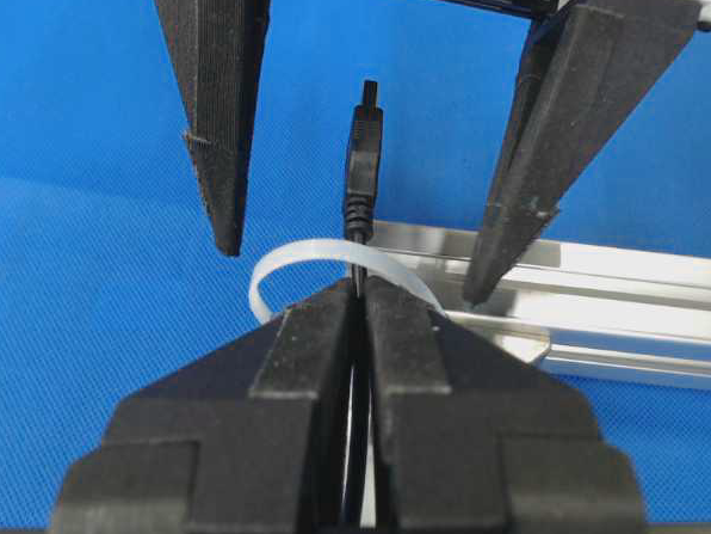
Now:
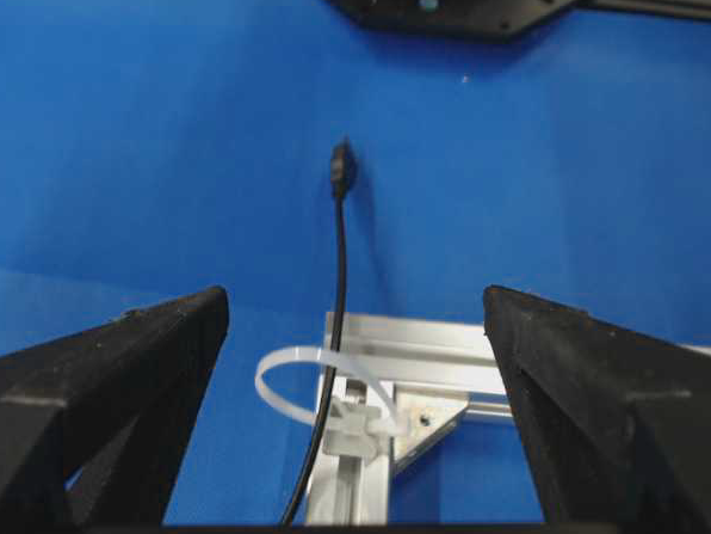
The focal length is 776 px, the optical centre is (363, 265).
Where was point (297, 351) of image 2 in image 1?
[313, 246]
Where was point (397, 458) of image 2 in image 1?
hidden
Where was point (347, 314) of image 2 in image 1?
[380, 222]
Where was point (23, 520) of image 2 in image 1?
on the gripper
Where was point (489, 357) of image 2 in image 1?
[579, 283]
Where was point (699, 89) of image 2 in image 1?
out of view
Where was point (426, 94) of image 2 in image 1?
out of view
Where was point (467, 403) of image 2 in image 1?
[547, 345]
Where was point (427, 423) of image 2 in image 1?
hidden
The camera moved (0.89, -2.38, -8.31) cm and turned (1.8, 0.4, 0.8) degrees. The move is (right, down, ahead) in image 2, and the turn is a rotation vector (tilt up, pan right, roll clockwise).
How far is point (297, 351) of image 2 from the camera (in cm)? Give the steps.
In image 1: (313, 246)
Lens distortion: small
Without the rotation = (313, 246) rotated by (-1.8, -0.4, -0.8) degrees = (307, 271)
Disparity in y = 271 - 351 = -80 px
Pixels from centre = 271 - 265 = 6 px
Depth = (focal length × move down - pixels from centre × move ahead) / disparity = (776 × (-2.38) - 6 × (-8.31)) / (-80) = (-1846.88 - (-49.86)) / (-80) = -1797.02 / (-80) = 22.5 cm
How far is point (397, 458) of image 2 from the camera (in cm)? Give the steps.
In image 1: hidden, so can't triangulate
Estimated depth ≈ 27.1 cm
